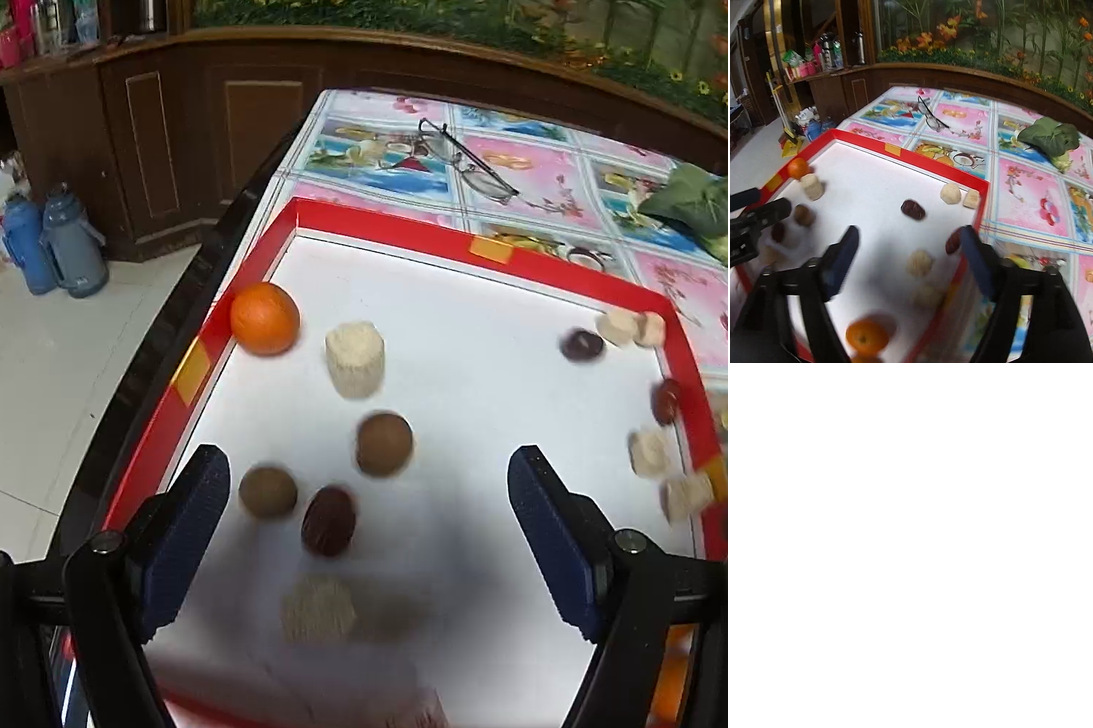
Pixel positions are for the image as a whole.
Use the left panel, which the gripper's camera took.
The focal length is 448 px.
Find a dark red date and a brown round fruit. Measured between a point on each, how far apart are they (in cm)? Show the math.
Dark red date: pixel (329, 520), depth: about 14.1 cm
Brown round fruit: pixel (385, 445), depth: about 15.9 cm
Difference in the image plane: about 3.0 cm
Depth difference = 15.9 - 14.1 = 1.8 cm
Straight-line distance = sqrt(difference in the image plane^2 + depth difference^2) = sqrt(3.0^2 + 1.8^2) = 3.5 cm
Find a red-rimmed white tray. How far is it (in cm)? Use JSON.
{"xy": [446, 248], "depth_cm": 25.3}
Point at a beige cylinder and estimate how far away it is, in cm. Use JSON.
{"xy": [355, 349], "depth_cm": 17.8}
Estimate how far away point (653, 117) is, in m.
0.948
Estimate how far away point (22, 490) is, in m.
0.764
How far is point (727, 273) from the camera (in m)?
0.328
